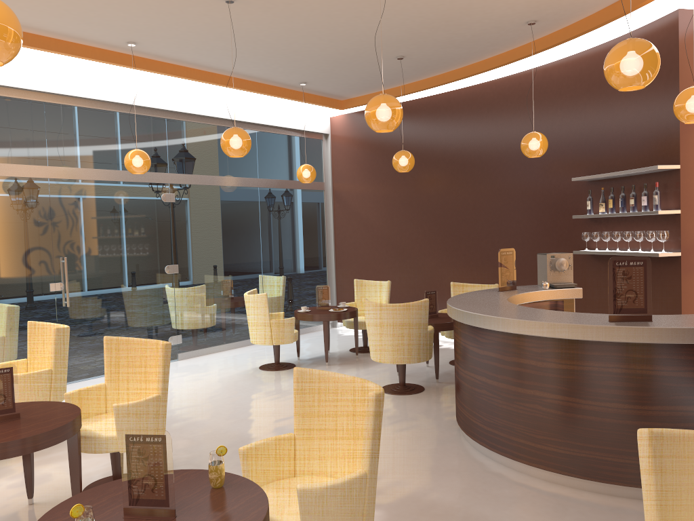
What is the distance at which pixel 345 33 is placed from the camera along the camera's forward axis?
6.88 m

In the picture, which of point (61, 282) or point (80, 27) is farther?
point (61, 282)

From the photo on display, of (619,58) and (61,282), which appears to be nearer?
(619,58)

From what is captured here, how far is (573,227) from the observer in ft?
24.6

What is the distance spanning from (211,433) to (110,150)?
4.25m

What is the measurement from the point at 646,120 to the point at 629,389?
3813mm

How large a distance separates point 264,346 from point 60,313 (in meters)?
3.09

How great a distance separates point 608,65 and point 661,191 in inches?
131

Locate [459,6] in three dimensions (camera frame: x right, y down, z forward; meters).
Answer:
(1.16, -2.61, 6.17)

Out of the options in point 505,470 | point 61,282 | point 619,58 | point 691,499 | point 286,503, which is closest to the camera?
point 691,499

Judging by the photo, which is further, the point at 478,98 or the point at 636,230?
the point at 478,98

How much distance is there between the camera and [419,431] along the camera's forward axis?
5174 millimetres

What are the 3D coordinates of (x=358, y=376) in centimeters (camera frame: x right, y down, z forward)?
(13, 139, 723)

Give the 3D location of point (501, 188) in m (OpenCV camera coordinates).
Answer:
(2.18, -1.01, 8.46)

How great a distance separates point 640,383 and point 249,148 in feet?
12.9

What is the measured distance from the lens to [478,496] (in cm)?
387

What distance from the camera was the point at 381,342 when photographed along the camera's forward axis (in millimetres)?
6259

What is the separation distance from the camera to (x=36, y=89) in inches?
274

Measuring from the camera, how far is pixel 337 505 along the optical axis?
8.38 ft

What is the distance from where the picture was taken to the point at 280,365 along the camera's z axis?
7826 millimetres

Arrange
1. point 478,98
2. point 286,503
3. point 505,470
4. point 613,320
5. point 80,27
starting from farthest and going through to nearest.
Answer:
1. point 478,98
2. point 80,27
3. point 505,470
4. point 613,320
5. point 286,503

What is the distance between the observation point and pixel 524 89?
26.5ft

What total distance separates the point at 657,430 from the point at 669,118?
16.4 feet
